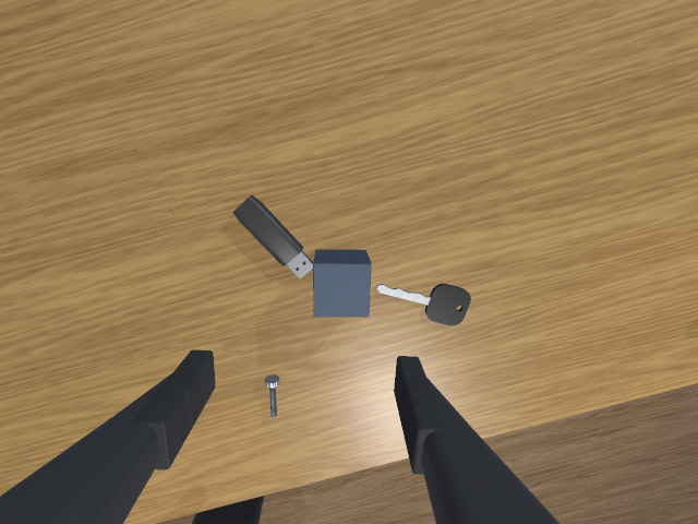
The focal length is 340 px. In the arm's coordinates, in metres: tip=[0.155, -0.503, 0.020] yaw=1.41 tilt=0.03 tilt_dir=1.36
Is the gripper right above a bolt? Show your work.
Bolt: at (272, 383)
Going straight down, the gripper lands at: (313, 304)
Error right in the image ≈ -0.026 m
Error up in the image ≈ -0.062 m
Image right, in the arm's axes = (cos(yaw), sin(yaw)) = (cos(1.41), sin(1.41)) = (0.160, 0.987)
Image up, in the arm's axes = (-sin(yaw), cos(yaw)) = (-0.987, 0.160)
Move = error right × image right + error up × image up = -0.026 × (0.160, 0.987) + (-0.062) × (-0.987, 0.160) = (0.057, -0.036) m
Target = tip + move = (0.155, -0.503) + (0.057, -0.036) = (0.212, -0.539) m
Distance to move = √(0.057² + (-0.036)²) = 0.067 m
Lined up (within 0.02 m)? 0.067 ≥ 0.02, so no
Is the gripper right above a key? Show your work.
Key: at (436, 301)
Going straight down, the gripper lands at: (313, 304)
Error right in the image ≈ 0.074 m
Error up in the image ≈ -0.008 m
Image right, in the arm's axes = (cos(yaw), sin(yaw)) = (cos(1.41), sin(1.41)) = (0.160, 0.987)
Image up, in the arm's axes = (-sin(yaw), cos(yaw)) = (-0.987, 0.160)
Move = error right × image right + error up × image up = 0.074 × (0.160, 0.987) + (-0.008) × (-0.987, 0.160) = (0.020, 0.072) m
Target = tip + move = (0.155, -0.503) + (0.020, 0.072) = (0.175, -0.431) m
Distance to move = √(0.020² + 0.072²) = 0.075 m
Lined up (within 0.02 m)? 0.075 ≥ 0.02, so no
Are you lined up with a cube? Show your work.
Cube: at (341, 283)
Going straight down, the gripper lands at: (313, 304)
Error right in the image ≈ 0.014 m
Error up in the image ≈ 0.012 m
Image right, in the arm's axes = (cos(yaw), sin(yaw)) = (cos(1.41), sin(1.41)) = (0.160, 0.987)
Image up, in the arm's axes = (-sin(yaw), cos(yaw)) = (-0.987, 0.160)
Move = error right × image right + error up × image up = 0.014 × (0.160, 0.987) + 0.012 × (-0.987, 0.160) = (-0.010, 0.016) m
Target = tip + move = (0.155, -0.503) + (-0.010, 0.016) = (0.145, -0.487) m
Distance to move = √((-0.010)² + 0.016²) = 0.019 m
Lined up (within 0.02 m)? 0.019 < 0.02, so yes
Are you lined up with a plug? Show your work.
Plug: at (273, 236)
Going straight down, the gripper lands at: (313, 304)
Error right in the image ≈ -0.024 m
Error up in the image ≈ 0.032 m
Image right, in the arm's axes = (cos(yaw), sin(yaw)) = (cos(1.41), sin(1.41)) = (0.160, 0.987)
Image up, in the arm's axes = (-sin(yaw), cos(yaw)) = (-0.987, 0.160)
Move = error right × image right + error up × image up = -0.024 × (0.160, 0.987) + 0.032 × (-0.987, 0.160) = (-0.035, -0.019) m
Target = tip + move = (0.155, -0.503) + (-0.035, -0.019) = (0.120, -0.522) m
Distance to move = √((-0.035)² + (-0.019)²) = 0.040 m
Lined up (within 0.02 m)? 0.040 ≥ 0.02, so no
